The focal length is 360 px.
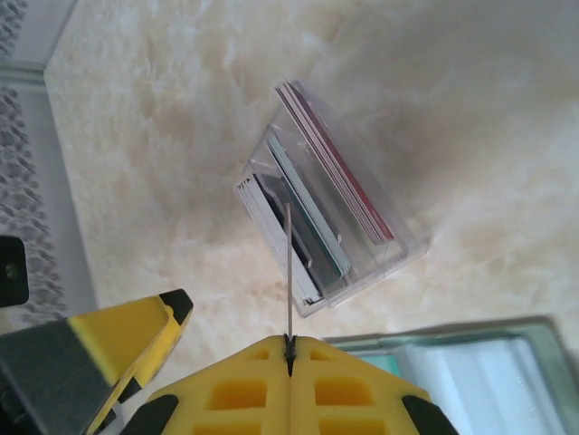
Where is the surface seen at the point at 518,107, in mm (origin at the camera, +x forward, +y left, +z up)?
(169, -110, 55)

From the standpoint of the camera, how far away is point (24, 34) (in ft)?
1.932

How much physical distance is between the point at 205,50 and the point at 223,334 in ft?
0.922

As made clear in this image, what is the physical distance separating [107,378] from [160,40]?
34.2cm

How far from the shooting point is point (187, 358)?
44.2cm

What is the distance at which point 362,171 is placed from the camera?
0.233m

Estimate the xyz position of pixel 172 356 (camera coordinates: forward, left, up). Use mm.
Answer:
(470, 156, -179)

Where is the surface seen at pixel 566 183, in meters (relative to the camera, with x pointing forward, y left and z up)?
(0.161, -0.127, 0.017)

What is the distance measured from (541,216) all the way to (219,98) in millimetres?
261

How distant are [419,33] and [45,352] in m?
0.240

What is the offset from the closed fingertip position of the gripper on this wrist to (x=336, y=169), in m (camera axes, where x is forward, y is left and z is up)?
(0.061, -0.020, 0.058)

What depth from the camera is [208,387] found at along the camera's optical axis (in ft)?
0.216

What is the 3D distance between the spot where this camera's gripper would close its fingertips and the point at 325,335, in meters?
0.195

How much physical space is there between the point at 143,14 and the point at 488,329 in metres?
0.435

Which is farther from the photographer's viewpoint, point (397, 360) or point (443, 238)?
point (397, 360)

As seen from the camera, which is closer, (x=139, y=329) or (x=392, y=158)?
(x=139, y=329)

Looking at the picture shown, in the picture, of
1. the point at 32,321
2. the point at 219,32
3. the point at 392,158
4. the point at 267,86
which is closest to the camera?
the point at 392,158

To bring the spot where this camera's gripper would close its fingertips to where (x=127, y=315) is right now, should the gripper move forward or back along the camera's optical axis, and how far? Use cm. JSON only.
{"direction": "forward", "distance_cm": 7.1}

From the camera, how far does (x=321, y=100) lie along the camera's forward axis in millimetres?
245

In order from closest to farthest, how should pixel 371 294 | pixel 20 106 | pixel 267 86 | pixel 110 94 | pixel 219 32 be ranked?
pixel 371 294, pixel 267 86, pixel 219 32, pixel 110 94, pixel 20 106

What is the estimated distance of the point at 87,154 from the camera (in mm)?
565

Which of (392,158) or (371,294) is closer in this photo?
(392,158)

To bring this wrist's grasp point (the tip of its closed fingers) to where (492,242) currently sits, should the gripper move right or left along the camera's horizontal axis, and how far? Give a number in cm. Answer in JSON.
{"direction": "right", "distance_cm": 10.7}

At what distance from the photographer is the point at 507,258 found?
0.600 feet

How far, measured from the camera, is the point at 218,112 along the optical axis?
0.324m

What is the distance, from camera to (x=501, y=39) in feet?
0.556

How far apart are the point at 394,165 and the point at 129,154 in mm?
368
